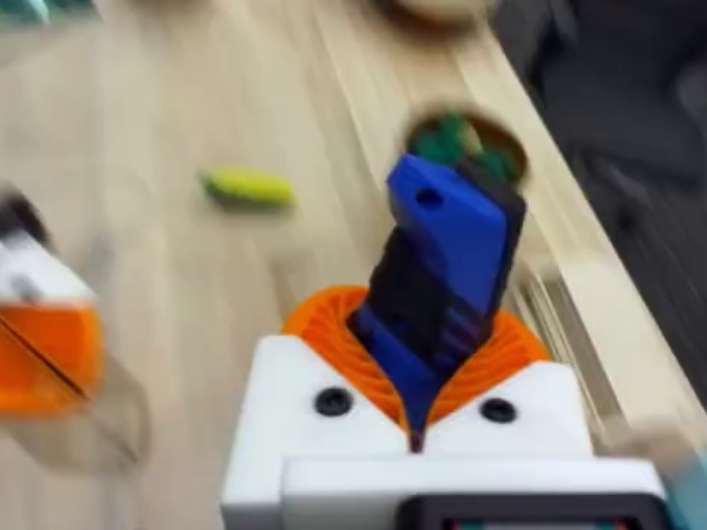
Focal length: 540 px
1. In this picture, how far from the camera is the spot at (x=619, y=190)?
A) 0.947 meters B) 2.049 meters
B) 2.049 meters
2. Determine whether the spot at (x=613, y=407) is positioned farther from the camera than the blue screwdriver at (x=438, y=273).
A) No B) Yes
B) Yes
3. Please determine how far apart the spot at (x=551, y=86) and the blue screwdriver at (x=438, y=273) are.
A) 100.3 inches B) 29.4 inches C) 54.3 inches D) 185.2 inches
C) 54.3 inches
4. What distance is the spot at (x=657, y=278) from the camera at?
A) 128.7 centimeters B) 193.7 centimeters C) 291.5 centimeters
B) 193.7 centimeters
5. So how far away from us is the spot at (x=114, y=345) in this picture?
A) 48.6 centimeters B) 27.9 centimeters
A) 48.6 centimeters
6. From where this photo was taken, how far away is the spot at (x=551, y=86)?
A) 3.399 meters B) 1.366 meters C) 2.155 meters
B) 1.366 meters
